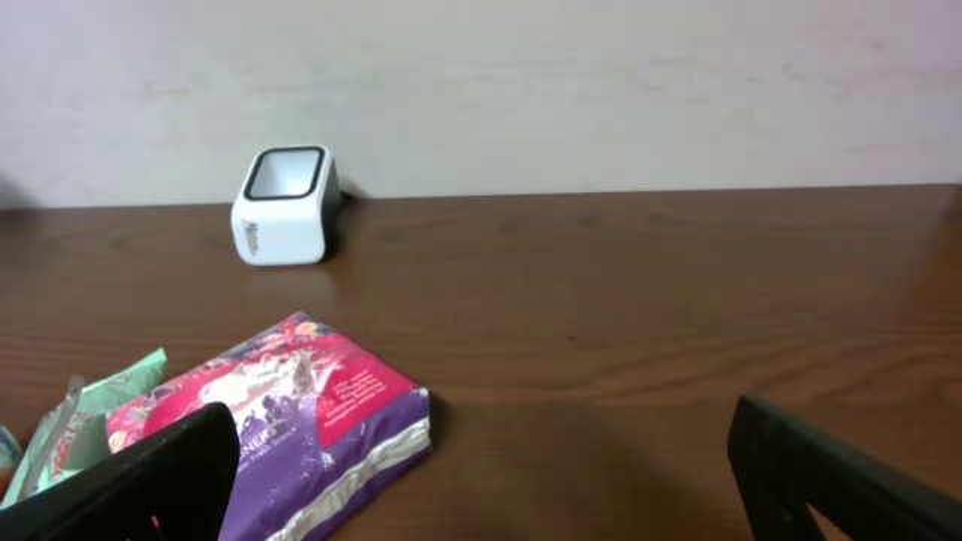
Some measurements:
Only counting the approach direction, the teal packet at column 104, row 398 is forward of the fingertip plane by 0.15m.
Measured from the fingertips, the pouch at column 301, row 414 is 0.17m away.
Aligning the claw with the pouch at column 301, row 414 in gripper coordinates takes 0.09m left and 0.09m down.
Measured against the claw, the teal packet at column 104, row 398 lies left.
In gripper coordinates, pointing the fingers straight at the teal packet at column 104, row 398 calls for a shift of 0.22m left and 0.12m down.
